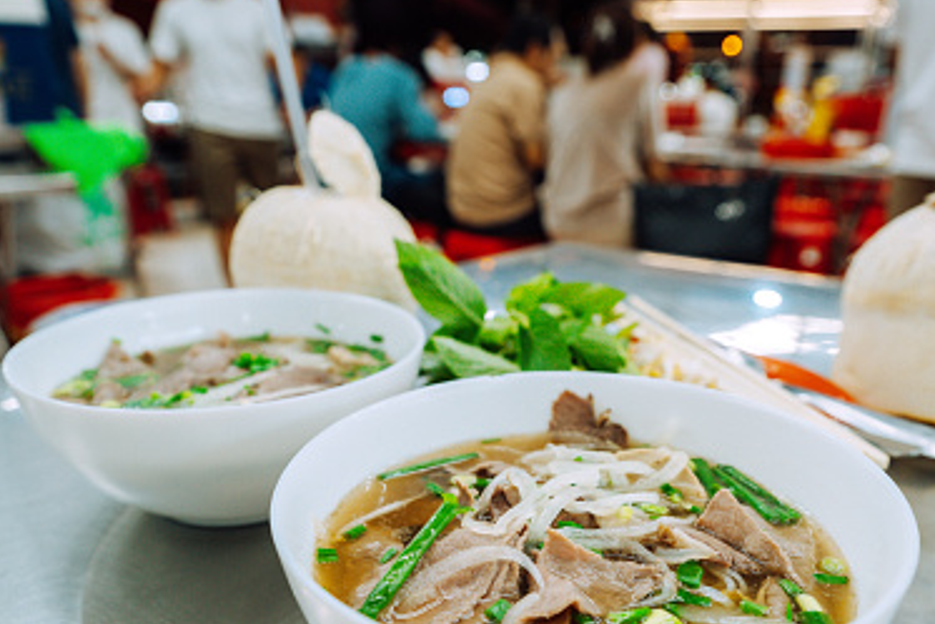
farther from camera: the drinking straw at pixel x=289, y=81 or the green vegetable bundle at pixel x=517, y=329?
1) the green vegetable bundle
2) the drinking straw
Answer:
2
